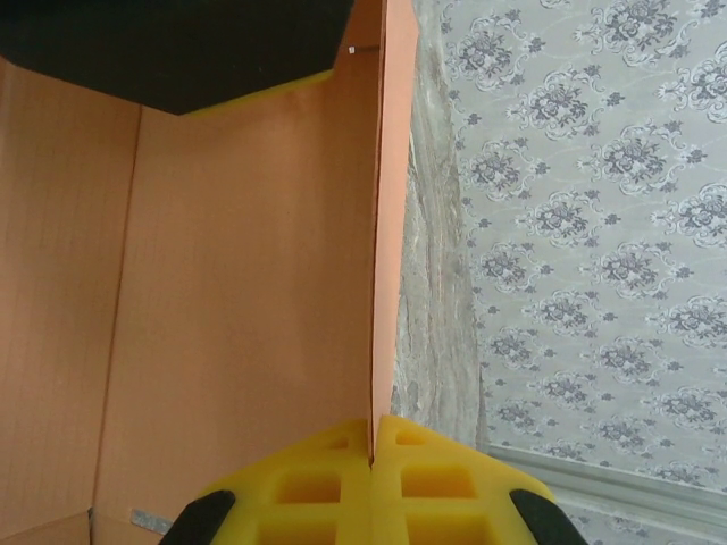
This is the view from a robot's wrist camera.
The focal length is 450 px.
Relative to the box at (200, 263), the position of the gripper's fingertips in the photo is lower.
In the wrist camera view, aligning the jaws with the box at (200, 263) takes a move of 0.050 m left and 0.018 m up.
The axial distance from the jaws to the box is 0.052 m.
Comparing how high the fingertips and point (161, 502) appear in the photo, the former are higher.
